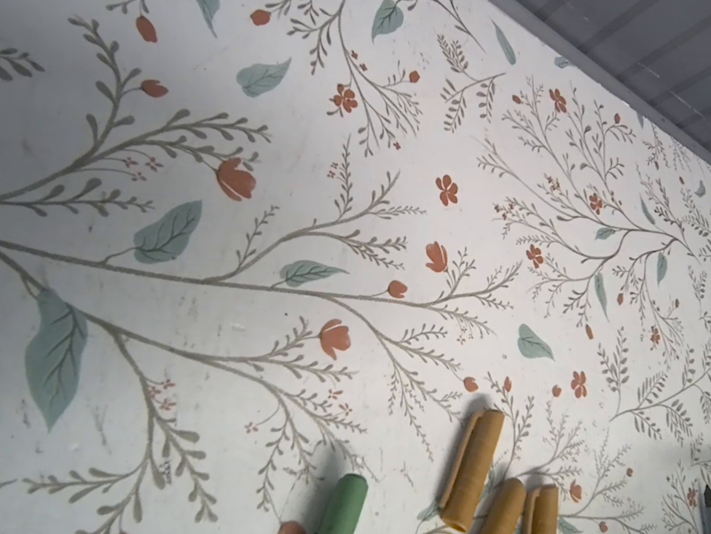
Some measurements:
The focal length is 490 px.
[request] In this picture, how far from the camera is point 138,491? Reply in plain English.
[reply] The estimated depth of point 138,491 from the camera is 16.7 cm.
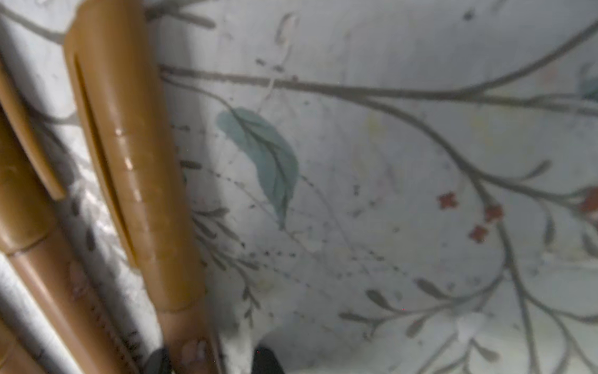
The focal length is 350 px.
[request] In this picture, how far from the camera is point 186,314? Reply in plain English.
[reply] The estimated depth of point 186,314 from the camera is 7.0 cm.
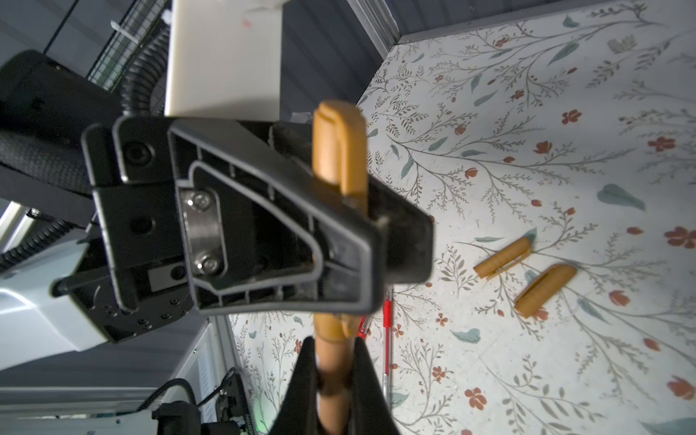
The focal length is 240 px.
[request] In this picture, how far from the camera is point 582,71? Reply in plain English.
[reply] The estimated depth of point 582,71 from the camera is 27.9 cm.
